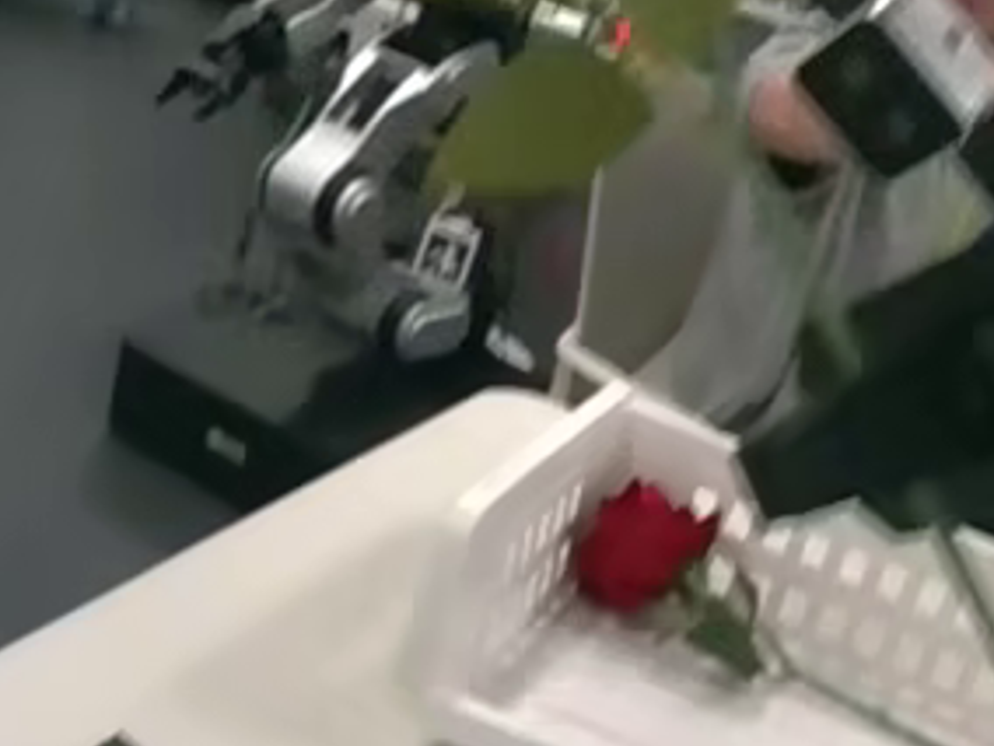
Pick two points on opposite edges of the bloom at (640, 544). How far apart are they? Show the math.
Actual size ≈ 6.0 cm
Edge pixels: (601, 505), (675, 579)
Size in pixels = √((675 - 601)² + (579 - 505)²) = 105 px
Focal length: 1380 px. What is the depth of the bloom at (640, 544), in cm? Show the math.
Depth = focal length · actual size / size in pixels = 1380 · 6.0 / 105 = 78.9 cm
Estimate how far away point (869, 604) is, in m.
0.841
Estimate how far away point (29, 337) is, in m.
2.698
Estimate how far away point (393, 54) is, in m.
2.339
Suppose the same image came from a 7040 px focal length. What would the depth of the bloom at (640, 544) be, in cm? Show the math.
Depth = focal length · actual size / size in pixels = 7040 · 6.0 / 105 = 402.3 cm
